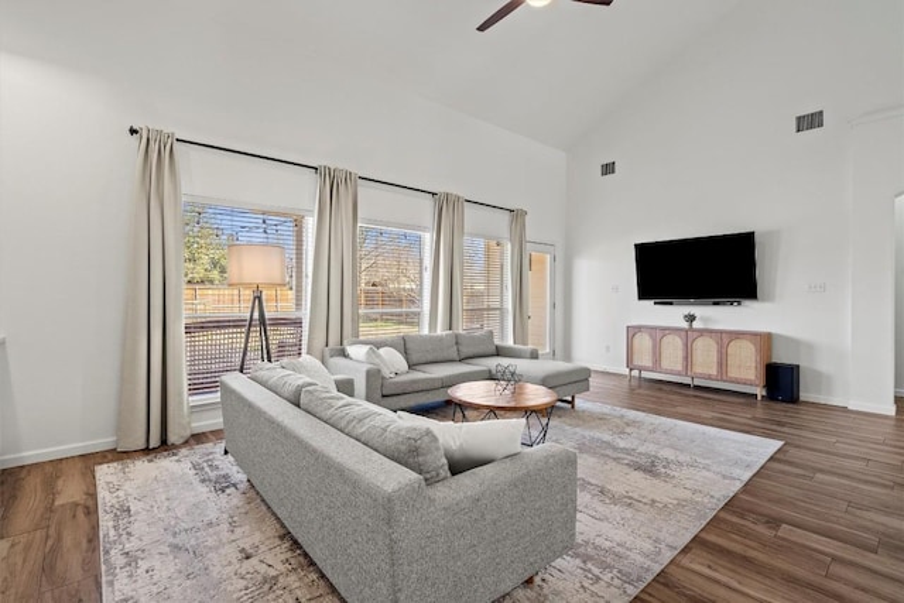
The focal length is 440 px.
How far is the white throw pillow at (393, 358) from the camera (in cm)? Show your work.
Edge pixels: (385, 346), (404, 373)
True size: about 33.6 cm
Size in the image = sqrt((404 - 385)^2 + (373 - 346)^2) = 33 px
Depth = focal length * true size / size in the image = 440 * 33.6 / 33 = 448.0 cm
